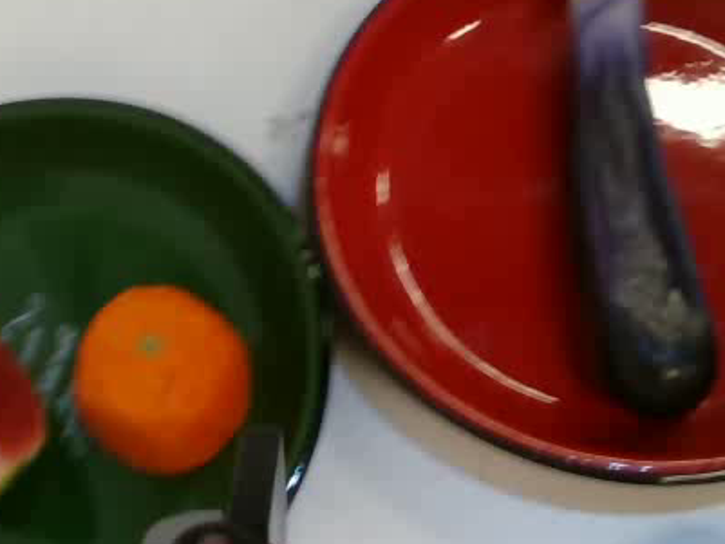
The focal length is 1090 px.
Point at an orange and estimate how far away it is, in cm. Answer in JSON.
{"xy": [161, 378], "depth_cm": 37.9}
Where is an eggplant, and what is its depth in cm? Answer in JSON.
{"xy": [635, 219], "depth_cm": 39.6}
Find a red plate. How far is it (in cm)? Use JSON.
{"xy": [465, 192], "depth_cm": 44.6}
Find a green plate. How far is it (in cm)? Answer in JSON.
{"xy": [13, 210], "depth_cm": 45.7}
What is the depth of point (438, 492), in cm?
40.2
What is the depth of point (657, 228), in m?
0.394
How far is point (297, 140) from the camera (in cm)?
46.6
